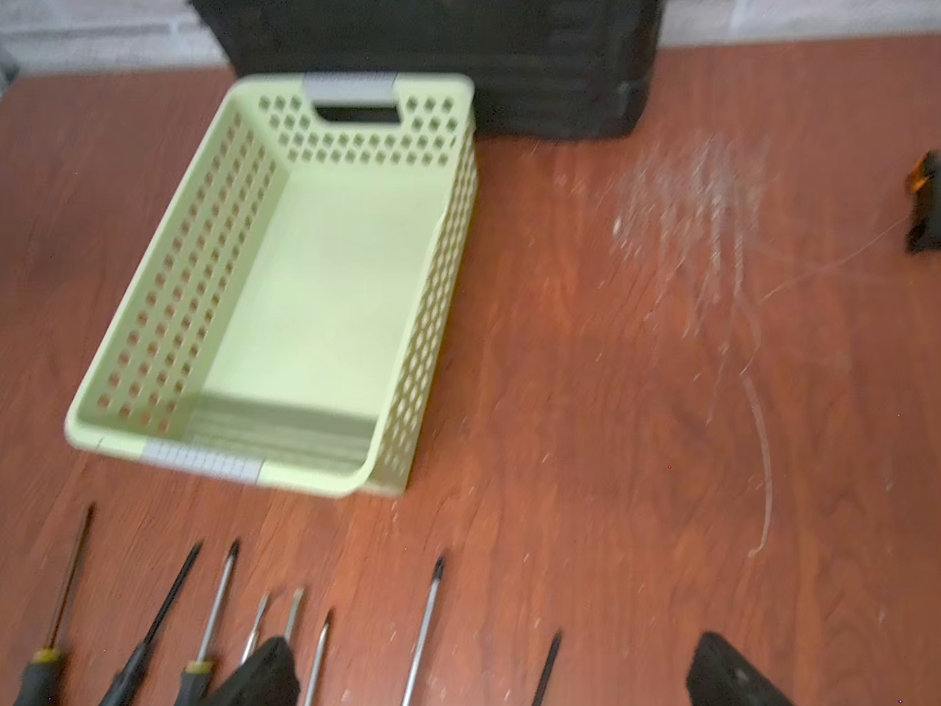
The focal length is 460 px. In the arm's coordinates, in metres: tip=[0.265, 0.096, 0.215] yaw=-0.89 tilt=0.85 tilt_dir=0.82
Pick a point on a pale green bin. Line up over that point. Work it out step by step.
Pale green bin: pixel (263, 368)
Going straight down, the gripper lands at: (547, 615)
Gap right in the picture ≈ -0.220 m
Gap up in the picture ≈ 0.173 m
Picture right, in the arm's axes = (cos(yaw), sin(yaw)) = (cos(-0.89), sin(-0.89)) = (0.629, -0.777)
Picture up, in the arm's axes = (-sin(yaw), cos(yaw)) = (0.777, 0.629)
Move = gap right × picture right + gap up × picture up = -0.220 × (0.629, -0.777) + 0.173 × (0.777, 0.629) = (-0.004, 0.280) m
Target = tip + move = (0.265, 0.096) + (-0.004, 0.280) = (0.261, 0.376) m
Distance to move = √((-0.004)² + 0.280²) = 0.280 m
Lined up already (within 0.02 m)? 0.280 ≥ 0.02, so no
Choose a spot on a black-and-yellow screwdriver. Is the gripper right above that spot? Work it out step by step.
Black-and-yellow screwdriver: pixel (198, 666)
Going straight down, the gripper lands at: (547, 615)
Gap right in the picture ≈ -0.224 m
Gap up in the picture ≈ -0.027 m
Picture right, in the arm's axes = (cos(yaw), sin(yaw)) = (cos(-0.89), sin(-0.89)) = (0.629, -0.777)
Picture up, in the arm's axes = (-sin(yaw), cos(yaw)) = (0.777, 0.629)
Move = gap right × picture right + gap up × picture up = -0.224 × (0.629, -0.777) + (-0.027) × (0.777, 0.629) = (-0.162, 0.157) m
Target = tip + move = (0.265, 0.096) + (-0.162, 0.157) = (0.103, 0.253) m
Distance to move = √((-0.162)² + 0.157²) = 0.226 m
Lined up (within 0.02 m)? 0.226 ≥ 0.02, so no
